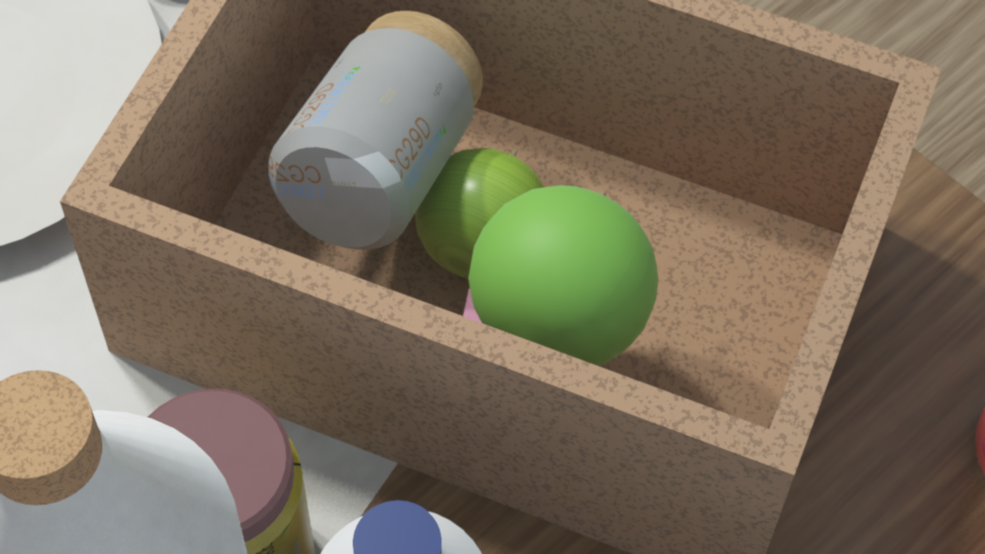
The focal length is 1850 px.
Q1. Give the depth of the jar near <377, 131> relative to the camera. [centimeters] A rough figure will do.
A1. about 75cm

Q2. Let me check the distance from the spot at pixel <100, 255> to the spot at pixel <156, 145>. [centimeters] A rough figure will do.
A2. about 5cm

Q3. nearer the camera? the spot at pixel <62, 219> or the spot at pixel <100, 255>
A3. the spot at pixel <100, 255>

